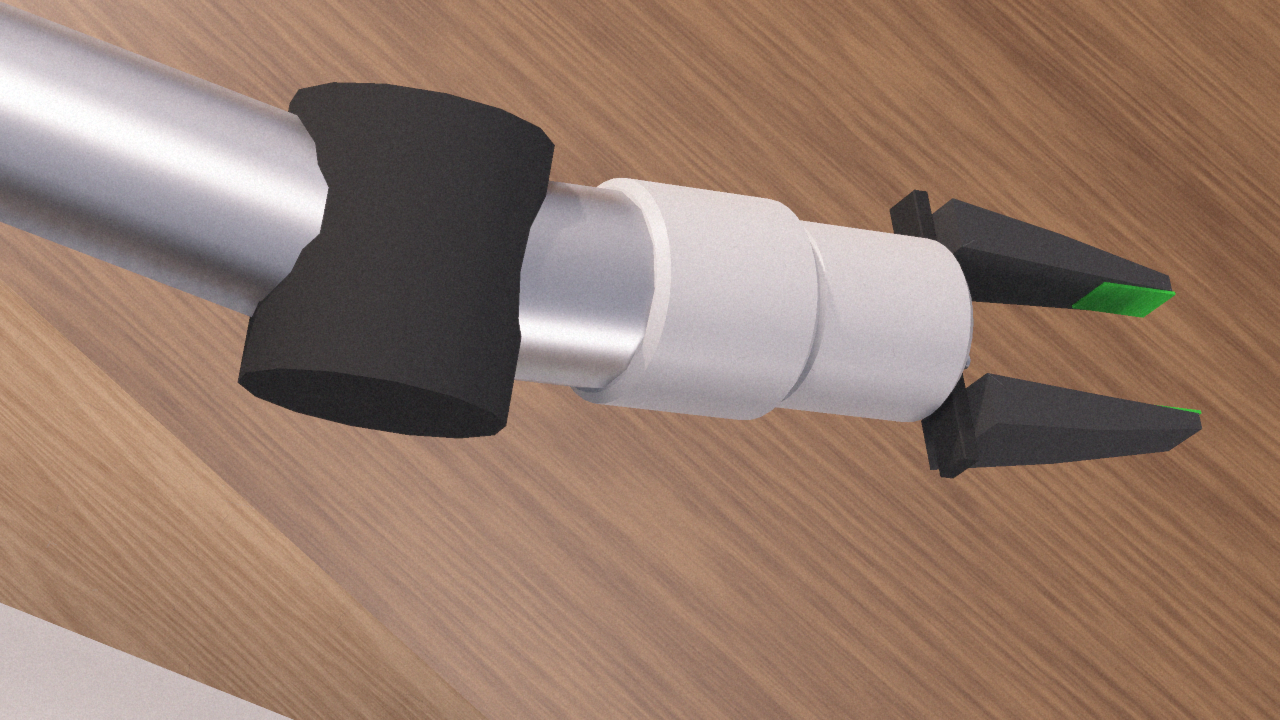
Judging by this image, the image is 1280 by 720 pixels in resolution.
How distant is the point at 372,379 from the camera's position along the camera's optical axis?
4.088ft

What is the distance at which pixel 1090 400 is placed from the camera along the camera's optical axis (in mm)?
1398

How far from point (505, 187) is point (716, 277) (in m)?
0.08

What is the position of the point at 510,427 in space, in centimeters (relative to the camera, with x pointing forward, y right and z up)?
(245.7, -7.2, -3.7)

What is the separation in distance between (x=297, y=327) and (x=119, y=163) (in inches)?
2.70

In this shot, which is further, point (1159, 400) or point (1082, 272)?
point (1159, 400)

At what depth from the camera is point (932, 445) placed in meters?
1.39

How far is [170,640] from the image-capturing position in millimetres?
1674

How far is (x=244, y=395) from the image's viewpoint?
2.46 m

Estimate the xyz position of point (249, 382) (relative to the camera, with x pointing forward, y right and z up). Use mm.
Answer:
(1279, -113, -7)

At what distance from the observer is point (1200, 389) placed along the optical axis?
2467mm

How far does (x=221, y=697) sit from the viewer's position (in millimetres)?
1669

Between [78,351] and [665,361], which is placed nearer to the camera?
[665,361]

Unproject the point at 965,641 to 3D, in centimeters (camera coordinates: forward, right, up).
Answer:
(243.5, 17.9, -15.5)

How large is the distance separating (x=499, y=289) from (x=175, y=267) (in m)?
0.09

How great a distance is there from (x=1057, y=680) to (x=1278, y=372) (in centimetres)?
21.5

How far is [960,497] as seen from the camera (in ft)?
8.05

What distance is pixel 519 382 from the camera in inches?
96.94

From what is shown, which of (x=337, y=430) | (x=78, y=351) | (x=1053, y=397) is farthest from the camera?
(x=337, y=430)

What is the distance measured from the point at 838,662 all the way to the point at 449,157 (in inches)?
47.44

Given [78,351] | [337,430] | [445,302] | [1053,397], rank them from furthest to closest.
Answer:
[337,430], [78,351], [1053,397], [445,302]

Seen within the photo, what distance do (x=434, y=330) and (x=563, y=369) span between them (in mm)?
65

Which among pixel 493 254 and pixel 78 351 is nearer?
pixel 493 254
